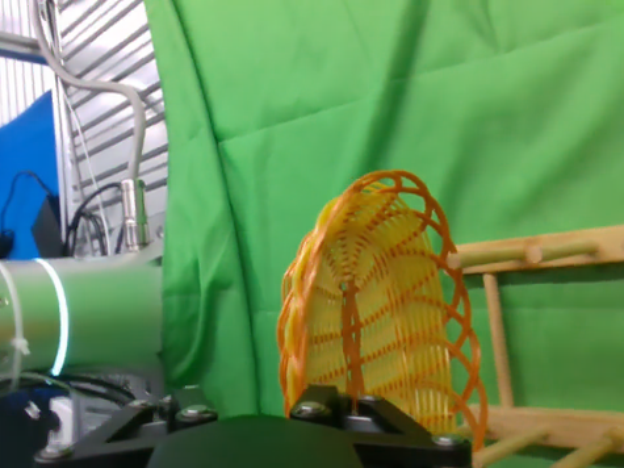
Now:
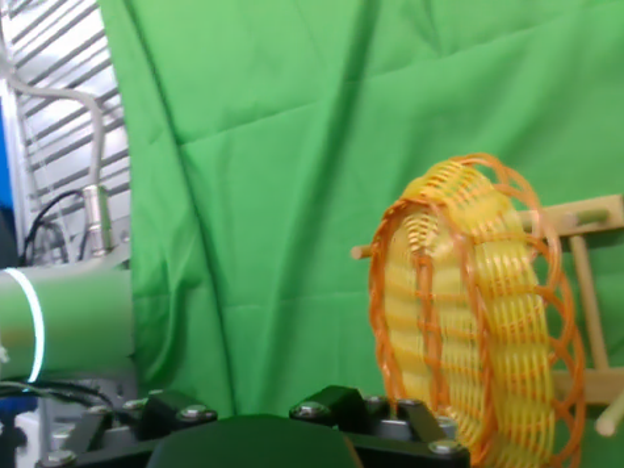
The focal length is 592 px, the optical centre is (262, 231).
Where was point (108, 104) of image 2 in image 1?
[151, 98]
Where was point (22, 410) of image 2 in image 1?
[58, 395]
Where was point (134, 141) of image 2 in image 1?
[173, 136]
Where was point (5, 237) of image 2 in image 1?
[52, 225]
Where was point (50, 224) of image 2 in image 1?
[91, 215]
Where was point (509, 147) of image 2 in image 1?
[571, 156]
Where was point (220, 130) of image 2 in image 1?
[259, 127]
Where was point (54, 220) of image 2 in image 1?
[95, 211]
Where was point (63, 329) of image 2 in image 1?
[89, 323]
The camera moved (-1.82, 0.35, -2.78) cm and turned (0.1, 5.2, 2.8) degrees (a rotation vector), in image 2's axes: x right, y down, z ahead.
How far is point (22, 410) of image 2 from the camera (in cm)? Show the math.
Same point in image 1: (58, 395)
Lens distortion: small
Without the rotation = (58, 395) rotated by (-0.1, -5.2, -2.8) degrees = (4, 414)
Shift in x = 4 - 22 = -18 px
Pixels from centre = 4 - 262 = -258 px
Depth = (focal length * move right - pixels from centre * move ahead) / shift = (592 * (-1.82) - (-258) * (-2.78)) / (-18) = (-1077.44 - 717.24) / (-18) = -1794.68 / (-18) = 99.7 cm
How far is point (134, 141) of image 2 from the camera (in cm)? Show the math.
Same point in image 1: (173, 136)
Lens distortion: small
Without the rotation = (173, 136) rotated by (-0.1, -5.2, -2.8) degrees = (113, 141)
Shift in x = 113 - 134 = -21 px
Pixels from centre = 113 - 262 = -149 px
Depth = (focal length * move right - pixels from centre * move ahead) / shift = (592 * (-1.82) - (-149) * (-2.78)) / (-21) = (-1077.44 - 414.22) / (-21) = -1491.66 / (-21) = 71.0 cm
